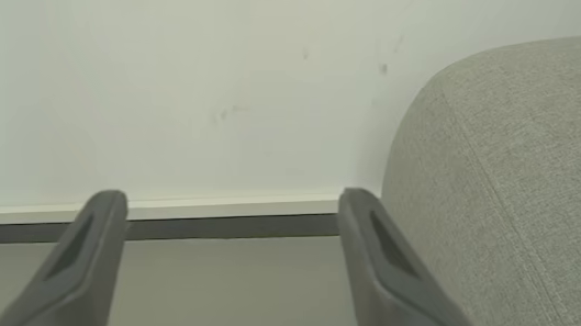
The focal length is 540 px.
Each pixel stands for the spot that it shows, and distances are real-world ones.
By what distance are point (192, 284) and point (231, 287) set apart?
53mm

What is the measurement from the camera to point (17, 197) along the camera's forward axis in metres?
0.73

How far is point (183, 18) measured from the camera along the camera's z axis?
1.970 ft

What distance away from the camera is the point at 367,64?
625 mm

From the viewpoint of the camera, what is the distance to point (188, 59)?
0.63 meters

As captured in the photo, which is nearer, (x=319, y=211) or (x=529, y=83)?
(x=529, y=83)

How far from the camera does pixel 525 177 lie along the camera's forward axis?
32.6 centimetres

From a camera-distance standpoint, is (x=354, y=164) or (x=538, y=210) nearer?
(x=538, y=210)

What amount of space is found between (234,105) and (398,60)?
0.655ft

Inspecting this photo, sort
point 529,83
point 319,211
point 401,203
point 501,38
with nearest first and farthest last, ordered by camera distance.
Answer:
point 529,83
point 401,203
point 501,38
point 319,211

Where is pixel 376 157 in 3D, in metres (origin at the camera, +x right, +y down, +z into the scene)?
(0.108, -0.006, 0.688)

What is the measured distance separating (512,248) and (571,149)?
3.00 inches

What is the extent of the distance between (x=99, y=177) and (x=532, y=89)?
21.29 inches

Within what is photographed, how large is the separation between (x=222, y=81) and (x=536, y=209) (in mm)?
418

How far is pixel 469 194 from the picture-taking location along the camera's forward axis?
352 millimetres

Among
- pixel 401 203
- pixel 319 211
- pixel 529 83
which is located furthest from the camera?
pixel 319 211

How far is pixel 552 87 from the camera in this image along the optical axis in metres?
0.39

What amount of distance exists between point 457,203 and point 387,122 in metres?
0.31

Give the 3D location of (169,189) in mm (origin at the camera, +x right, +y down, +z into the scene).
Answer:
(-167, 36, 722)

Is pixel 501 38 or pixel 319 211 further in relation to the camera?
pixel 319 211

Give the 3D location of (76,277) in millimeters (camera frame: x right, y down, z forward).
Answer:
(-36, 19, 85)

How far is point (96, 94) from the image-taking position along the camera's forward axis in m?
0.65

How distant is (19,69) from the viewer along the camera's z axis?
2.083 feet
